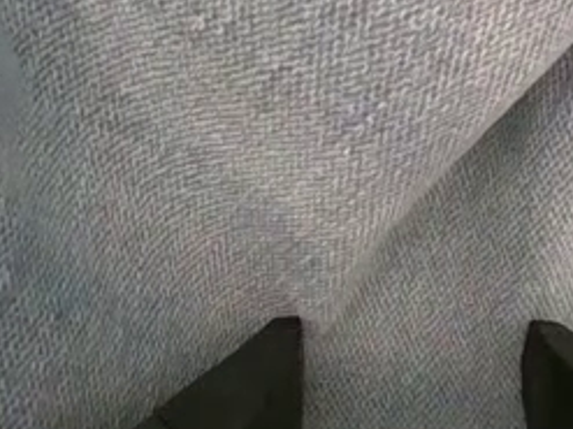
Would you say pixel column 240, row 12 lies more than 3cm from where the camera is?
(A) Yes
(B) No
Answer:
(A) Yes
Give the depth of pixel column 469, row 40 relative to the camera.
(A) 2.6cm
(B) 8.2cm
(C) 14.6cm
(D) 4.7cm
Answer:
(B) 8.2cm
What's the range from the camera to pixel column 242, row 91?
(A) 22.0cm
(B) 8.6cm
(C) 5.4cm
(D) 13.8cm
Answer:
(B) 8.6cm
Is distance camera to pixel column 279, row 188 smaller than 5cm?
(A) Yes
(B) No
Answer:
(B) No
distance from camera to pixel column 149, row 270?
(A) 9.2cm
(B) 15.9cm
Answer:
(A) 9.2cm
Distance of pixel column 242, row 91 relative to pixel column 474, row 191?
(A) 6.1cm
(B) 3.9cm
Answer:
(B) 3.9cm
